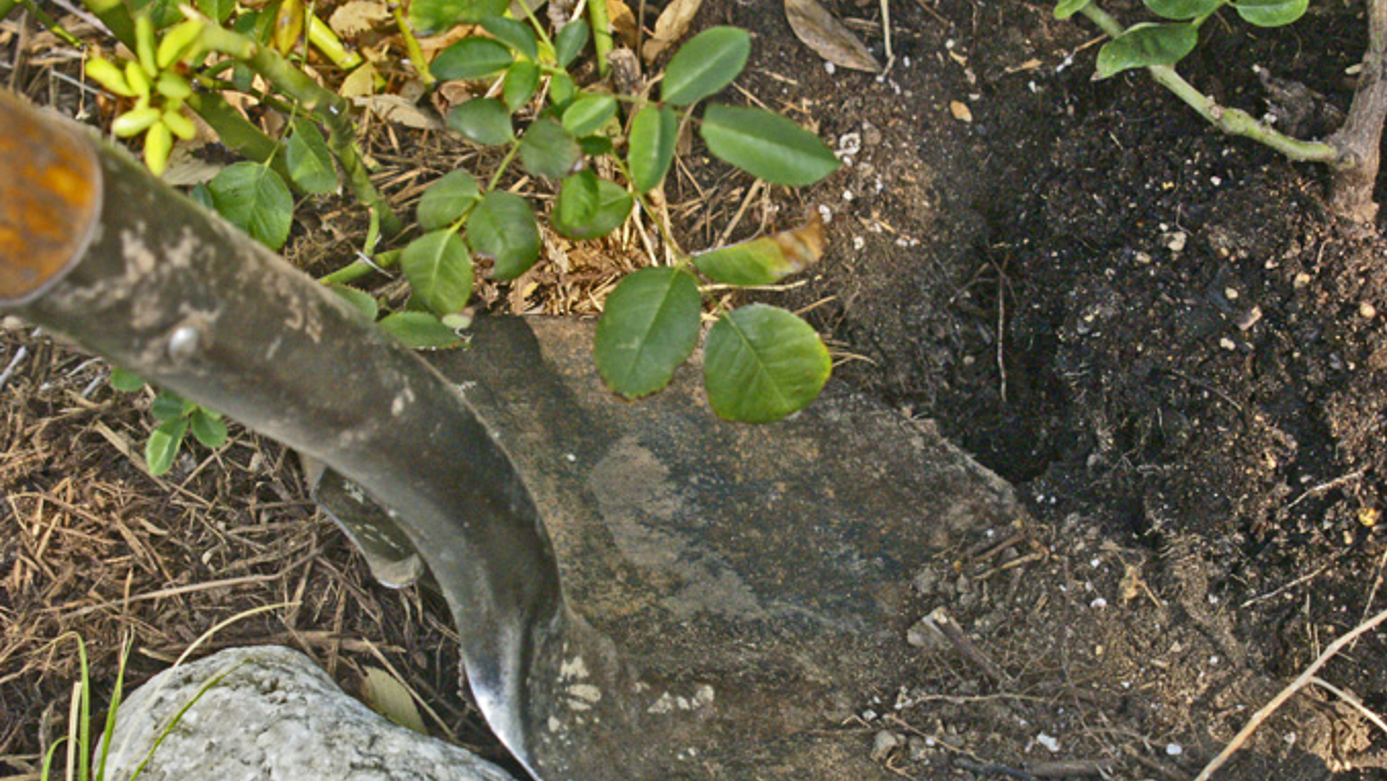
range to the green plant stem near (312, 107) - 48 cm.
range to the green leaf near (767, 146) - 41 cm.
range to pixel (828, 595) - 52 cm.
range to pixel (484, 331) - 53 cm.
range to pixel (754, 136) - 41 cm.
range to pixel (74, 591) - 57 cm.
